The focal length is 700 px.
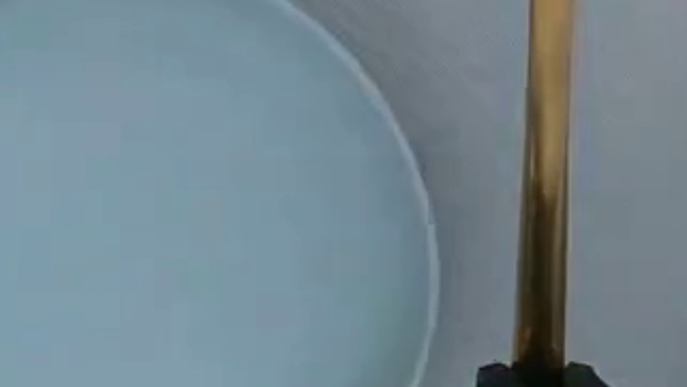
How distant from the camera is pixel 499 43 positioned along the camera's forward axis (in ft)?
0.764

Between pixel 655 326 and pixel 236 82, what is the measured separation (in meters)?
0.169

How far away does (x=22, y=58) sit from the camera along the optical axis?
232mm

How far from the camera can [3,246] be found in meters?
0.241

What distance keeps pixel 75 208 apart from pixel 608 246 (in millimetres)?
179

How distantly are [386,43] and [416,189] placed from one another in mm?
53

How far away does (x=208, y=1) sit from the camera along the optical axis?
0.716 feet

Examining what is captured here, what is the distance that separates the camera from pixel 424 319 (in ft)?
0.712

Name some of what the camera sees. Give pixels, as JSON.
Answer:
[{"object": "thin gold utensil", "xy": [542, 137]}]

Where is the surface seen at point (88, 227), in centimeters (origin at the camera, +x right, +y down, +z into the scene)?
(-8.0, 1.2, 24.0)

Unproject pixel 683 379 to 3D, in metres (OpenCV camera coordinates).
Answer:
(0.129, 0.070, 0.241)

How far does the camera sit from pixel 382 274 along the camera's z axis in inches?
8.98

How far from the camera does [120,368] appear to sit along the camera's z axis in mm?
244

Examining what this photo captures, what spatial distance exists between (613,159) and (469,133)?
0.052m

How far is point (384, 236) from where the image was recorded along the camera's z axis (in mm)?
226
